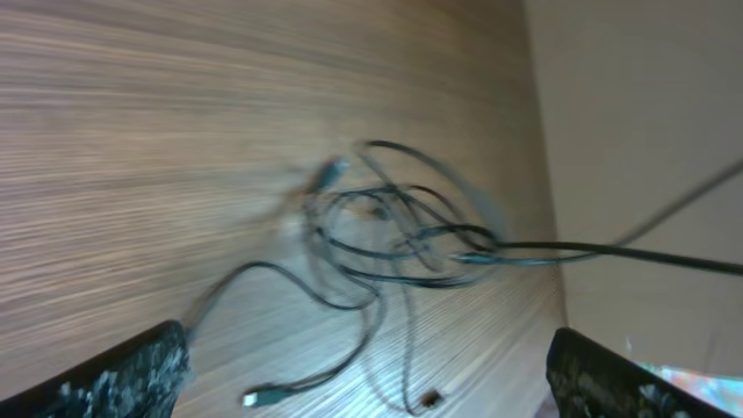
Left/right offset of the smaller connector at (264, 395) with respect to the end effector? left 3.2 inches
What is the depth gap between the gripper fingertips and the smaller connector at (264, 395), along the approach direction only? around 4.9 inches
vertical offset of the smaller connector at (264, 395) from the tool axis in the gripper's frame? down 7.2 inches
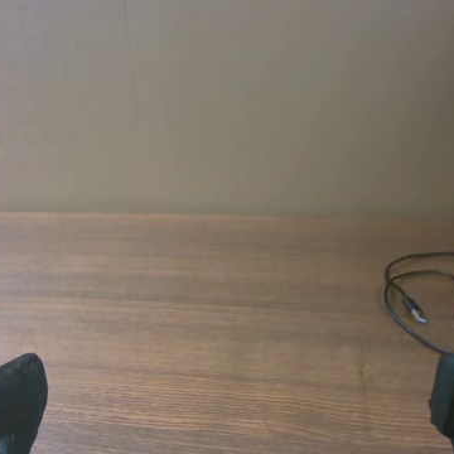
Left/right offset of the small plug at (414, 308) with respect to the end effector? right 6.7 inches
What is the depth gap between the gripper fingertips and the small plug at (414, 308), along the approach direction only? around 10.7 inches
